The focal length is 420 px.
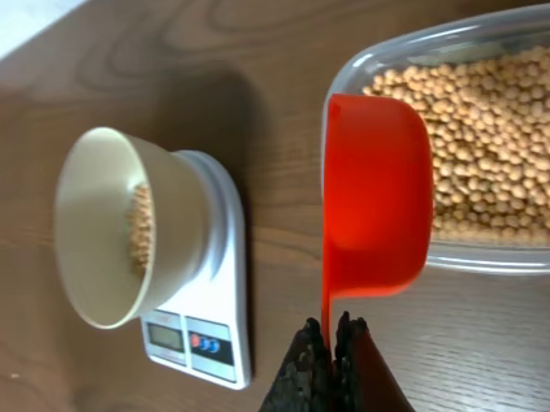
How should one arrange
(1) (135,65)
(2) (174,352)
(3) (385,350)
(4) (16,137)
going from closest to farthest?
(3) (385,350)
(2) (174,352)
(1) (135,65)
(4) (16,137)

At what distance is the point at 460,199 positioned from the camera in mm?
222

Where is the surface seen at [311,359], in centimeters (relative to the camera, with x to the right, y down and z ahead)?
(0.7, 3.0, 8.2)

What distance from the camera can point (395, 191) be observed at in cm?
10.1

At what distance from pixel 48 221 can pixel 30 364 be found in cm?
25.4

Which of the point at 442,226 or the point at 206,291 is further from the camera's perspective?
the point at 206,291

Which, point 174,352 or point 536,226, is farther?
point 174,352

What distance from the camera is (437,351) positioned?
27.2 cm

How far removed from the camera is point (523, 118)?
0.657ft

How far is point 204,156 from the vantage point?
0.411 m

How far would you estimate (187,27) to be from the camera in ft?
1.504

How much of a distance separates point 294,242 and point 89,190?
21.4 cm

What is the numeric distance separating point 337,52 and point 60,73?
514 millimetres

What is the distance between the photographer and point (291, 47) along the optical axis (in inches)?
14.20

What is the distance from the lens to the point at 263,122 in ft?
1.257

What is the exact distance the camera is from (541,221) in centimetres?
19.3

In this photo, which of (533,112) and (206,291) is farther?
(206,291)

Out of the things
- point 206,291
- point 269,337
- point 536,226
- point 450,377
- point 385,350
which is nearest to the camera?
point 536,226

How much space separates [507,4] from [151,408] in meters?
0.526

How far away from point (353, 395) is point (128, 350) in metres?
0.531

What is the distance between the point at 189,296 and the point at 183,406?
134 mm

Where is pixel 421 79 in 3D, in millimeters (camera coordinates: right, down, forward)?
(83, -71, 230)

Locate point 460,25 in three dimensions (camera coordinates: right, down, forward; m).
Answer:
(0.090, -0.087, 0.194)
